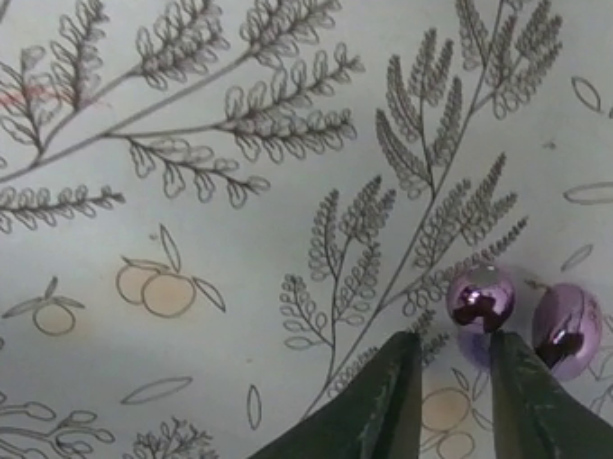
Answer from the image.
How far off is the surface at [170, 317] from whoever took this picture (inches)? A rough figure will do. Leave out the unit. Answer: 6
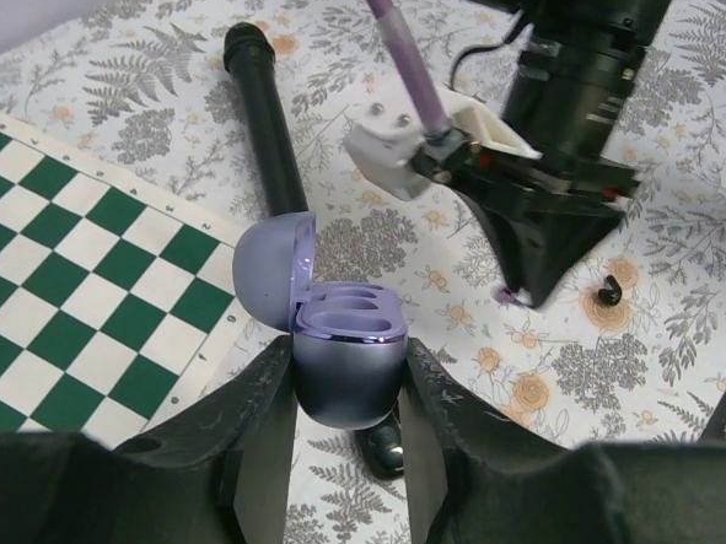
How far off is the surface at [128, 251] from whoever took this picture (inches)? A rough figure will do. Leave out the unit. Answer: 17
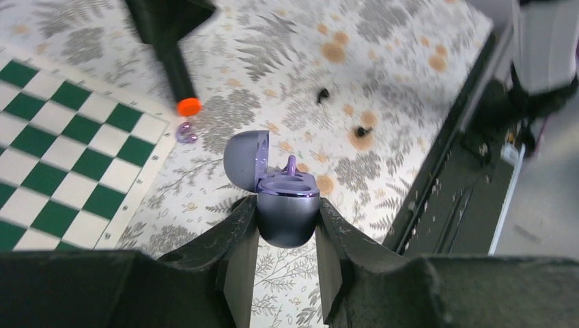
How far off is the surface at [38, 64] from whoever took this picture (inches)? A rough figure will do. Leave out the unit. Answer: 16
